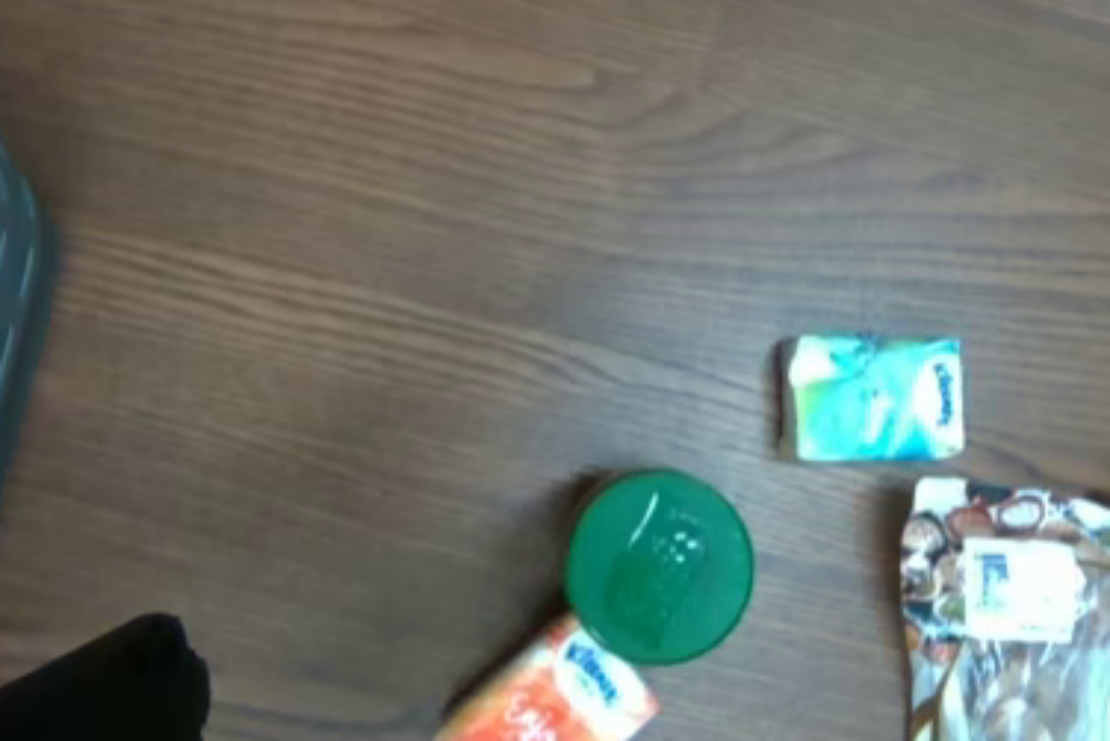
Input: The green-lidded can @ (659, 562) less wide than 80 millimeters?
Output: yes
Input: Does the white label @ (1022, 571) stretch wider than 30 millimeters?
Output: yes
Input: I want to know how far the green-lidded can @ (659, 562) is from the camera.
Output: about 323 millimeters
